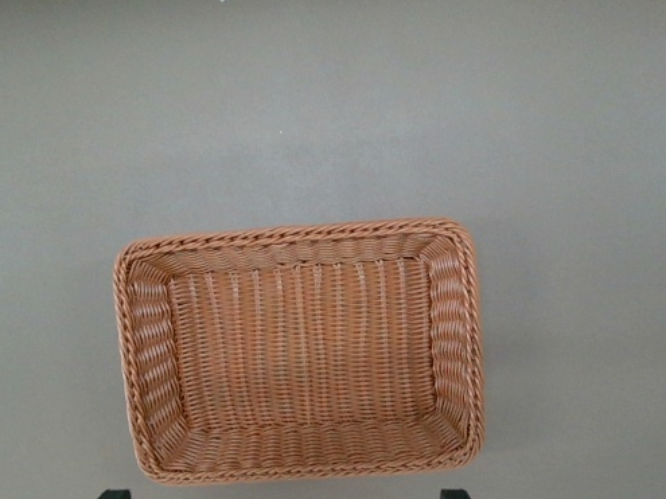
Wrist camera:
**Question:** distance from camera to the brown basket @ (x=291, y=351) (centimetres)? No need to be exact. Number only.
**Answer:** 55

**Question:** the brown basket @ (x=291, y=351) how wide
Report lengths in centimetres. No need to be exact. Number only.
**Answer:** 24

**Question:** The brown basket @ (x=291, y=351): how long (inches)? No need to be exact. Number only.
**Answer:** 13

